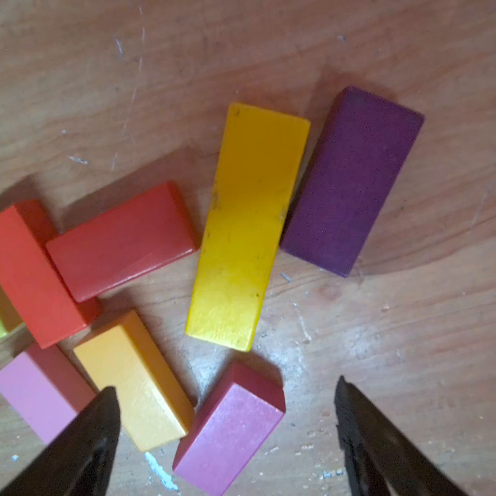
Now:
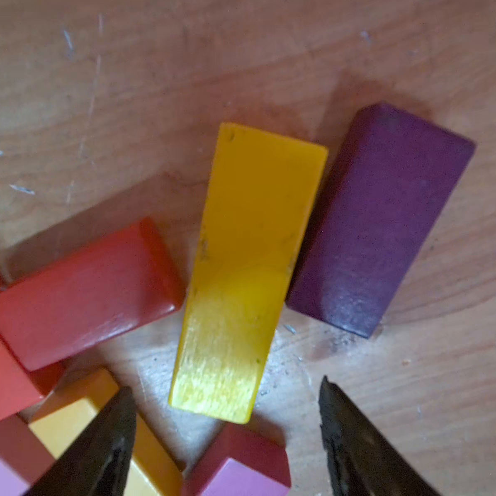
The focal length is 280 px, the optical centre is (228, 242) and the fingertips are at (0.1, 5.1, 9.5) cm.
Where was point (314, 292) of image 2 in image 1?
[302, 237]
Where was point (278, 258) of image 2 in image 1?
[273, 208]
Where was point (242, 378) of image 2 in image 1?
[245, 311]
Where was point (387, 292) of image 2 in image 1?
[360, 236]
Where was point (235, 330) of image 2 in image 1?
[239, 267]
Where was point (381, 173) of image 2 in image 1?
[351, 139]
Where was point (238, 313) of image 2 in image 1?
[241, 253]
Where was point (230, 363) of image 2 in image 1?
[235, 297]
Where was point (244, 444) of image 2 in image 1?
[247, 377]
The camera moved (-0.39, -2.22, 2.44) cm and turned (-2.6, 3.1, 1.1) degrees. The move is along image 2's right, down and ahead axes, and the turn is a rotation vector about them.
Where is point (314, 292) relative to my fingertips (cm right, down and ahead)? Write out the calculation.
In image 1: (302, 237)
Lens distortion: small
Without the rotation = (302, 237) rotated by (2.6, -3.1, -1.1) degrees = (286, 223)
Disparity in y = 223 - 292 = -69 px
Pixels from centre = 223 - 242 = -19 px
Depth = (focal length · move down - pixels from centre · move ahead) / disparity = (280 · (-2.22) - (-19) · 2.44) / (-69) = (-621.6 - (-46.36)) / (-69) = -575.24 / (-69) = 8.3 cm
Right of the camera = (x - centre x) · depth / focal length = (314 - 228) · 8.3 / 280 = 2.5 cm
Down from the camera = (y - centre y) · depth / focal length = (292 - 242) · 8.3 / 280 = 1.5 cm
Offset = (right, down, depth) - fingertips = (2.5, 1.5, 8.3) - (0.1, 5.1, 9.5) = (2.4, -3.6, -1.2) cm
If I closed now, would that point be between the fingertips? no
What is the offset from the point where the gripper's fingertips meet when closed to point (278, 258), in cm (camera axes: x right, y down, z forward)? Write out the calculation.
In image 1: (273, 208)
Lens distortion: small
Without the rotation = (273, 208) rotated by (2.6, -3.1, -1.1) degrees = (257, 195)
Disparity in y = 195 - 258 = -63 px
Pixels from centre = 195 - 242 = -47 px
Depth = (focal length · move down - pixels from centre · move ahead) / disparity = (280 · (-2.22) - (-47) · 2.44) / (-63) = (-621.6 - (-114.68)) / (-63) = -506.92 / (-63) = 8.0 cm
Right of the camera = (x - centre x) · depth / focal length = (278 - 228) · 8.0 / 280 = 1.4 cm
Down from the camera = (y - centre y) · depth / focal length = (258 - 242) · 8.0 / 280 = 0.5 cm
Offset = (right, down, depth) - fingertips = (1.4, 0.5, 8.0) - (0.1, 5.1, 9.5) = (1.3, -4.6, -1.5) cm
If I closed now, would that point be between the fingertips? no
